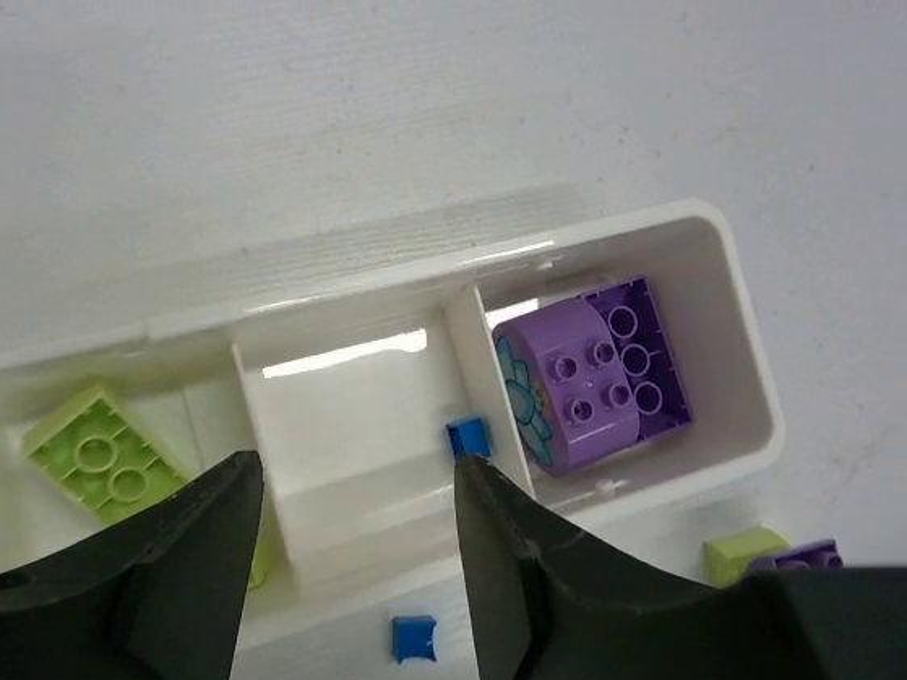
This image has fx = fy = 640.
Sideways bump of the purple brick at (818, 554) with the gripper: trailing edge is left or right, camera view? left
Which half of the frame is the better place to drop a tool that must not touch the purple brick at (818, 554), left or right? left
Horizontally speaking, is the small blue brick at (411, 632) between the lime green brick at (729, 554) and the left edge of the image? yes
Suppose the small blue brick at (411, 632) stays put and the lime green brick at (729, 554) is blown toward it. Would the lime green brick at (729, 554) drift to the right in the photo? no
